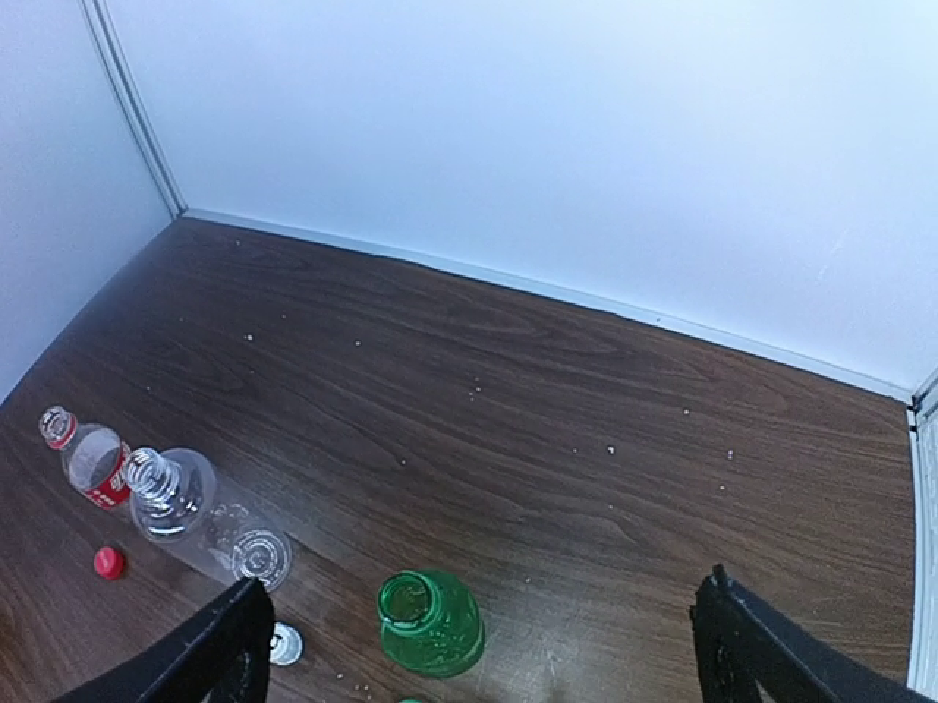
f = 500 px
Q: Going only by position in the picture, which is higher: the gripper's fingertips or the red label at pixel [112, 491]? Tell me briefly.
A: In the picture, the red label at pixel [112, 491] appears higher than the gripper's fingertips.
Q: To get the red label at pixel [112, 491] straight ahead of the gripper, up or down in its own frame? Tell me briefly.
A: It's down in the gripper's frame.
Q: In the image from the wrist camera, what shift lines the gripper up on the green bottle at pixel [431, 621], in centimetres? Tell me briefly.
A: Slide 2.2 cm to the left and 10.9 cm down.
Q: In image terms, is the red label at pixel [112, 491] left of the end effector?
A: Yep
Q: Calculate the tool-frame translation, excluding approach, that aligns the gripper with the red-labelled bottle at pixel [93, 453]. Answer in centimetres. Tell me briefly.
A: You'd move 30.4 cm to the left and 11.1 cm down.
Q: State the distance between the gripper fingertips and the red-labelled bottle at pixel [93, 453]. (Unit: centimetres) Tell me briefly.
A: Something like 37.2 cm.
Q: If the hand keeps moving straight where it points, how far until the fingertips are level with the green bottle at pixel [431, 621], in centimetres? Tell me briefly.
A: Estimated 7.4 cm.
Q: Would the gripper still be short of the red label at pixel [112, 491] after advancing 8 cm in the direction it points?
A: Yep
